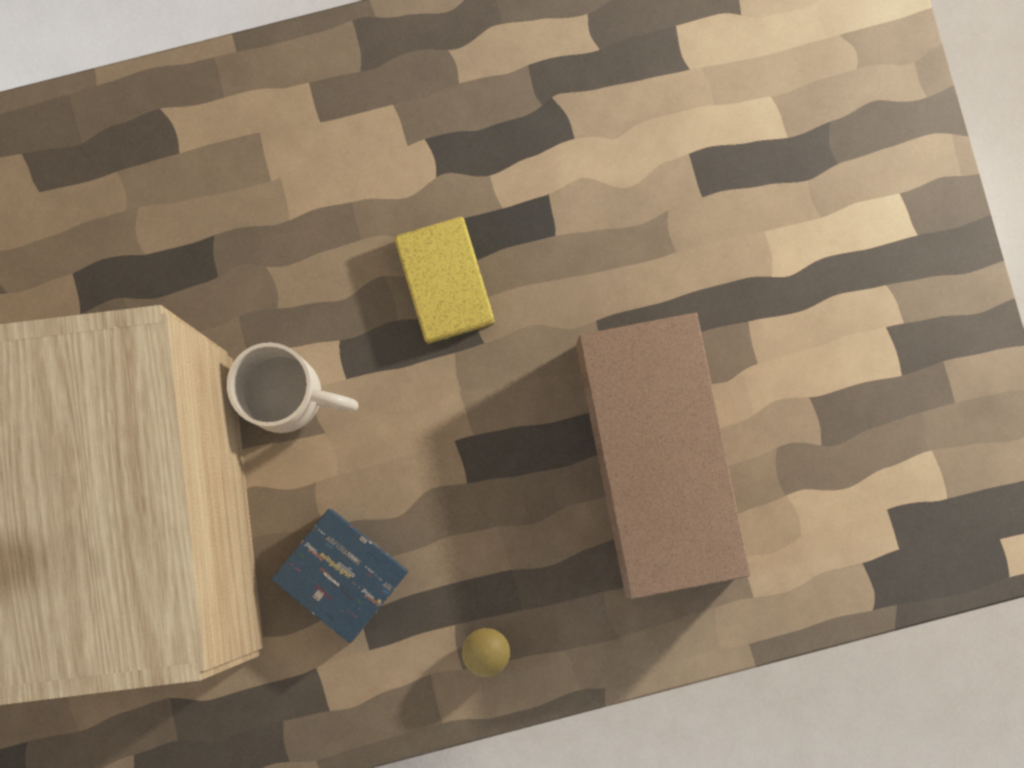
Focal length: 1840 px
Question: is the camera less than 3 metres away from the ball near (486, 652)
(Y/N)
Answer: Y

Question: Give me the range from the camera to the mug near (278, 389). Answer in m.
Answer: It's about 1.56 metres away.

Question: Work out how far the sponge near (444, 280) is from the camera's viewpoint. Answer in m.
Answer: I'd say 1.55 metres.

